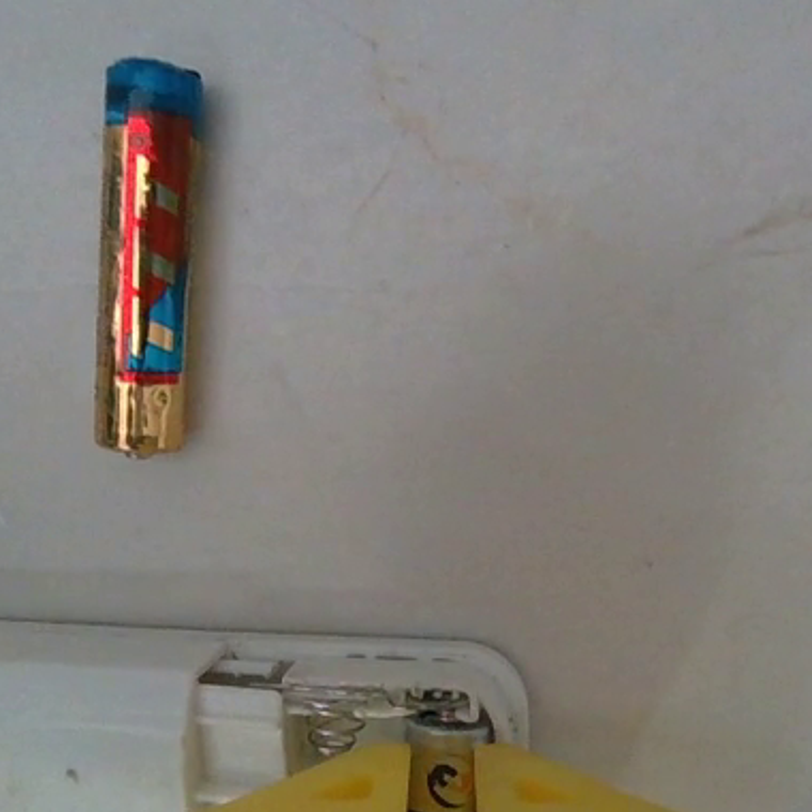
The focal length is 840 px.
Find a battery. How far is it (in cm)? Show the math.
Pixel: (152, 118)
Edge pixels: (137, 456), (156, 61)
Size in pixels = sqrt((156 - 137)^2 + (456 - 61)^2) = 395 px
Physical size ≈ 4.3 cm
Depth = focal length * physical size / size in pixels = 840 * 4.3 / 395 = 9.1 cm
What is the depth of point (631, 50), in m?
0.086
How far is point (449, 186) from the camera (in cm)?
9.2
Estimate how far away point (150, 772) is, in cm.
9.3
